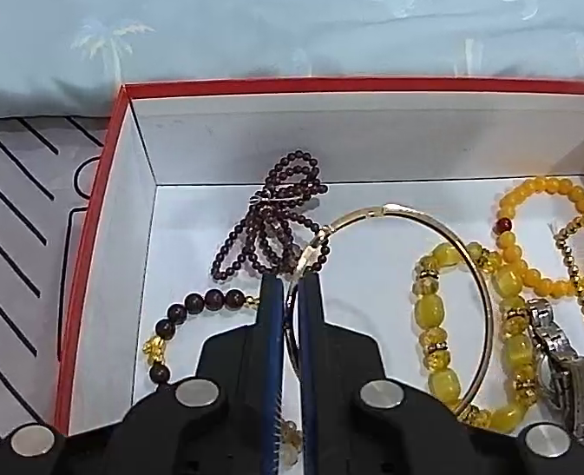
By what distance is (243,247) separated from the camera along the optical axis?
0.717 ft

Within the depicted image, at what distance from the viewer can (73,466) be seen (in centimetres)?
7.2

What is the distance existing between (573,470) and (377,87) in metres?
0.16

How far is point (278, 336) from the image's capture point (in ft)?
0.34

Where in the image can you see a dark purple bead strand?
[281, 212]

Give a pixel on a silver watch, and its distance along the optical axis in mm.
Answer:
(572, 368), 184 mm

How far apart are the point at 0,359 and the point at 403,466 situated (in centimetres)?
18.8

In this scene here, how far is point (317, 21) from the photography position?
25.2 centimetres

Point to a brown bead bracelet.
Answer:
[193,307]

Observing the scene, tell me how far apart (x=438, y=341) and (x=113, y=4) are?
0.23 metres

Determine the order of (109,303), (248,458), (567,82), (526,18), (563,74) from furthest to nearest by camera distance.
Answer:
(526,18)
(563,74)
(567,82)
(109,303)
(248,458)

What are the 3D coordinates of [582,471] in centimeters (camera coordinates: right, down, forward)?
(4.0, 3.5, 6.2)

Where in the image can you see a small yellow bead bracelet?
[550,194]

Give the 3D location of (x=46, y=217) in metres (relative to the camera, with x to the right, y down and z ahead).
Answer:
(-0.114, -0.006, 0.231)

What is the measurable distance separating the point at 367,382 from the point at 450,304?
137 millimetres

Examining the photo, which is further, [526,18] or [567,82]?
[526,18]

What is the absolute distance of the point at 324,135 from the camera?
0.713 ft

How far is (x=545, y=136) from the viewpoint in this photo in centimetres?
22.2

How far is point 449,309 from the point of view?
215 mm

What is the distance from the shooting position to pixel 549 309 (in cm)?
21.0

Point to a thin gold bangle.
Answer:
[479, 276]

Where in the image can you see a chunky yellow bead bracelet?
(442, 333)

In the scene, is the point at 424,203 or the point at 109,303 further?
the point at 424,203
